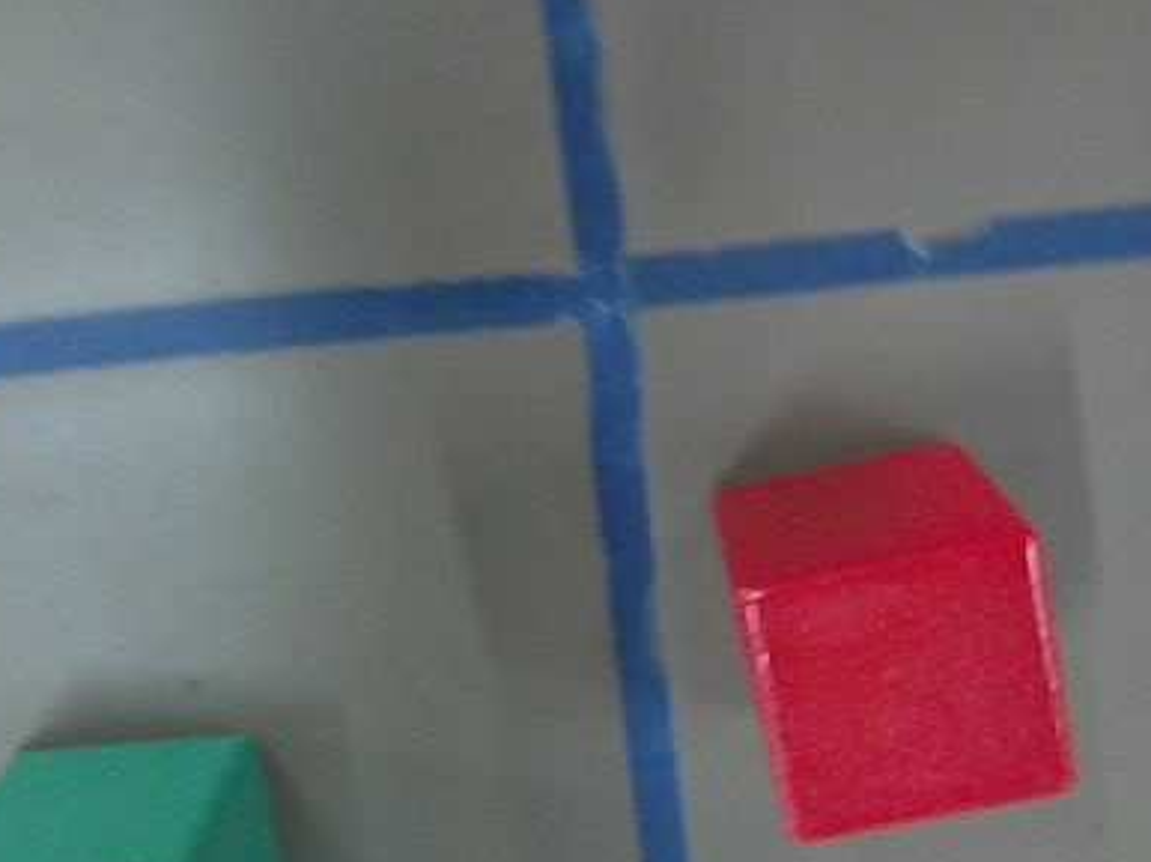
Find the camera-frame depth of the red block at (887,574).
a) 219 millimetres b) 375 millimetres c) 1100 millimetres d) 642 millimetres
a
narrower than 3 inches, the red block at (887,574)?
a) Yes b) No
a
